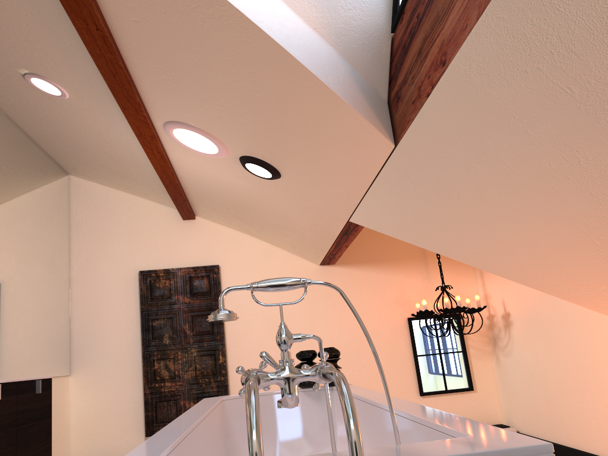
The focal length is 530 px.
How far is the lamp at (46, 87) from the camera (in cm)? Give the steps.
Opposite edges: (24, 73), (67, 97)
Real span ≈ 25.7 cm
Apparent span = √((67 - 24)² + (97 - 73)²) = 49 px
Depth = focal length · real span / apparent span = 530 · 25.7 / 49 = 278.0 cm
